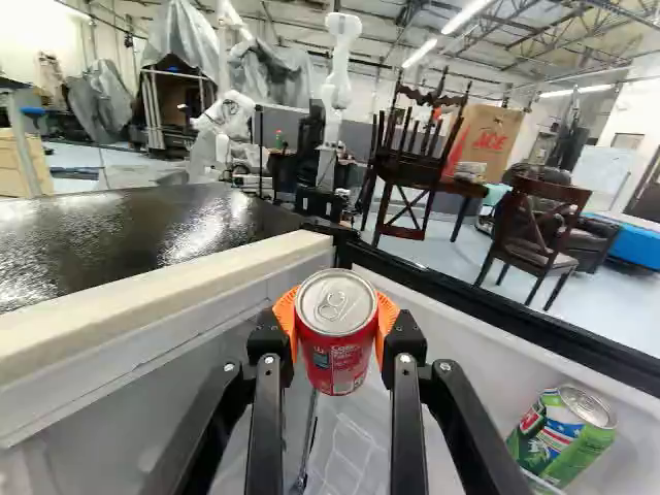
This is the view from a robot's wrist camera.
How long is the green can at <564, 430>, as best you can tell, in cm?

10.3

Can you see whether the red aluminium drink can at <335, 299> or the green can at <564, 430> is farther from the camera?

green can

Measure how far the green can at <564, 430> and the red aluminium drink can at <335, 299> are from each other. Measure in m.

0.265

